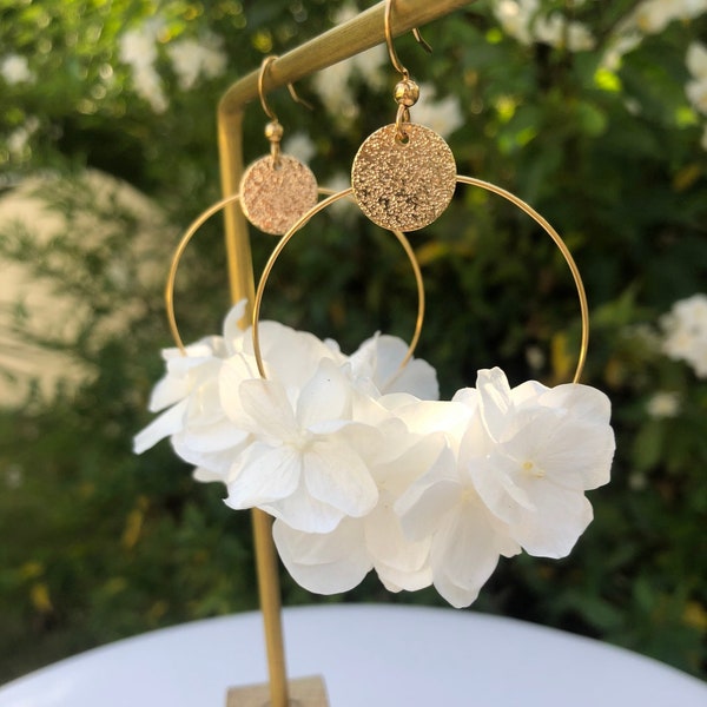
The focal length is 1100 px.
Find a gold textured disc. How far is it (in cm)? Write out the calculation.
Pixel: (403, 177)
Edge pixels: (376, 223), (433, 130)
Span in the image = √((433 − 376)² + (223 − 130)²) = 109 px
Physical span ≈ 1.4 cm
Distance = focal length × physical span ÷ span in the image = 1100 × 1.4 ÷ 109 = 14.1 cm
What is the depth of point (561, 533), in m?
0.133
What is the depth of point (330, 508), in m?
0.134
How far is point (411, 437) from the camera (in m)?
0.136
